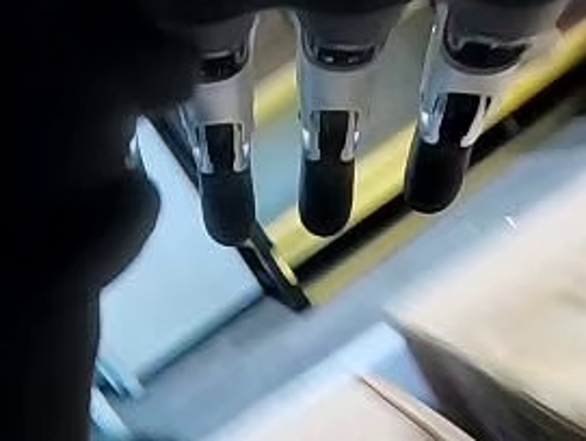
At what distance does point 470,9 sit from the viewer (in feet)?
0.323

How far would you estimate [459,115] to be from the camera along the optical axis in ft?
0.473

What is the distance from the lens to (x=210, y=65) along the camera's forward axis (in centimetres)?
11.6

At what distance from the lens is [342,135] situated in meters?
0.153

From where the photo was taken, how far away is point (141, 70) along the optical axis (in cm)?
5.9

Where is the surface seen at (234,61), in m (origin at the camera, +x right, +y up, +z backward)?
(-0.011, 0.028, -0.121)

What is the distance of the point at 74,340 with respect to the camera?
71 mm

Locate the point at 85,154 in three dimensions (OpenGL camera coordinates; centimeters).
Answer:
(-1.8, 0.6, -5.8)

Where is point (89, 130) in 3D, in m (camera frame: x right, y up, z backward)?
(-0.018, 0.008, -0.057)

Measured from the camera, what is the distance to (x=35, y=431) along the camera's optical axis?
0.232 feet

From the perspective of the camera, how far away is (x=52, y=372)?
6.9 centimetres

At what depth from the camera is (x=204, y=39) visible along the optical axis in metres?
0.094
